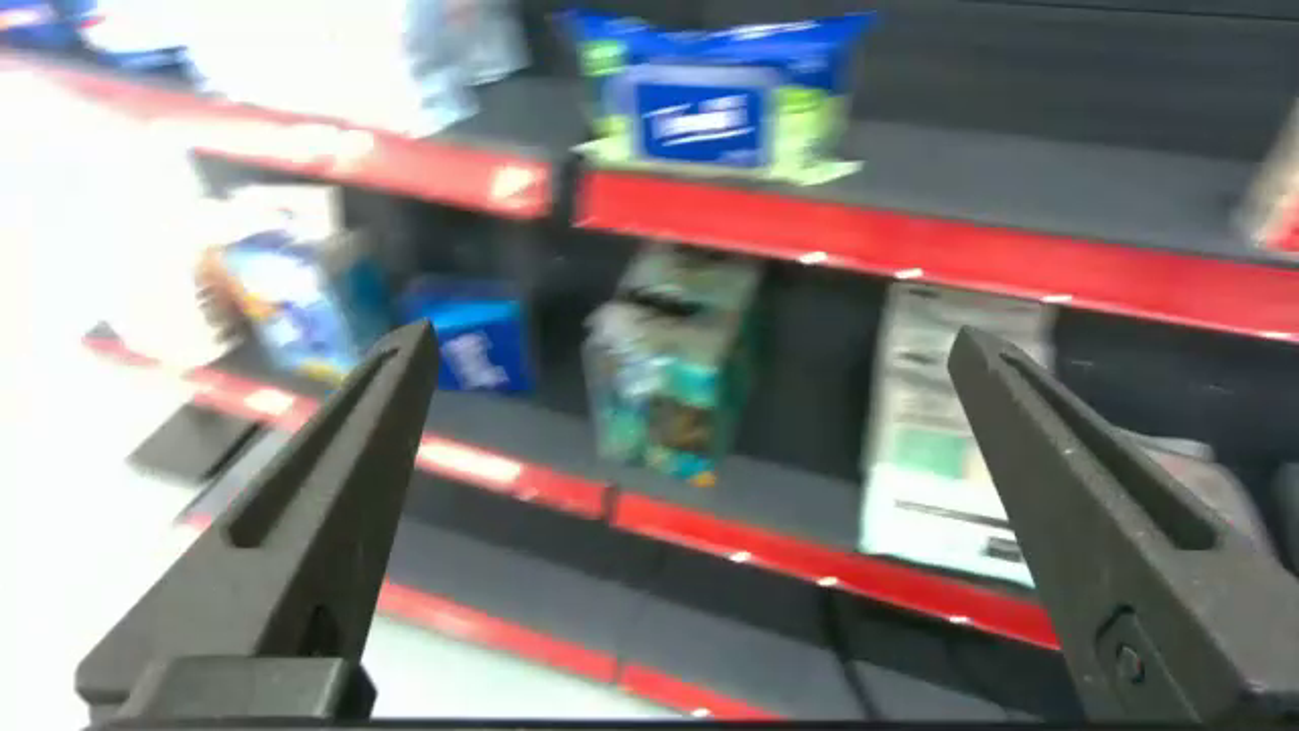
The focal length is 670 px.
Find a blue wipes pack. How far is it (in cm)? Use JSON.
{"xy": [711, 100], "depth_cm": 43.1}
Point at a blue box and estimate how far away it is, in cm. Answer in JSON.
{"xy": [471, 307], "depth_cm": 78.1}
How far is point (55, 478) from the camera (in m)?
1.41
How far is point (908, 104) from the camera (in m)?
0.56
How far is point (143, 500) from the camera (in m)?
1.37
